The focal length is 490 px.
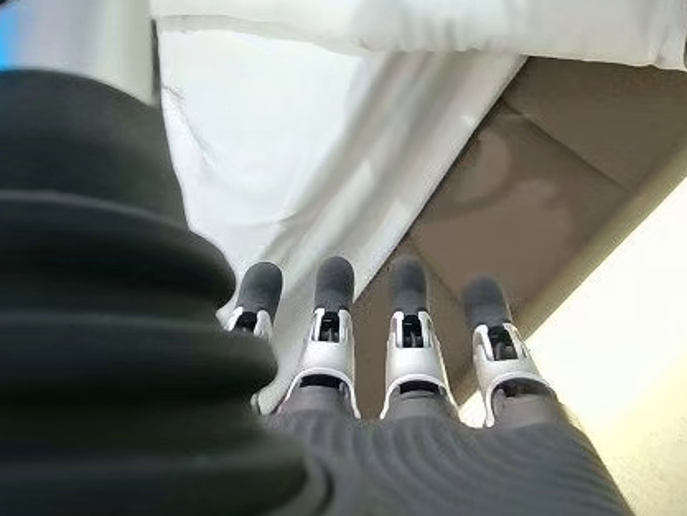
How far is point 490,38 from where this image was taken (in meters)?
0.424

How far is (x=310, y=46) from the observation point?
0.576 meters

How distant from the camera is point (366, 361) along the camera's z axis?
64.6cm

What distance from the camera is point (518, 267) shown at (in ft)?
1.734

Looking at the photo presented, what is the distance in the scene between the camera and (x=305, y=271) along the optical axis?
0.644 m

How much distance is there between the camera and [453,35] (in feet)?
1.431

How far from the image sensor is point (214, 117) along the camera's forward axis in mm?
707

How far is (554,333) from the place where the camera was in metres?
0.615
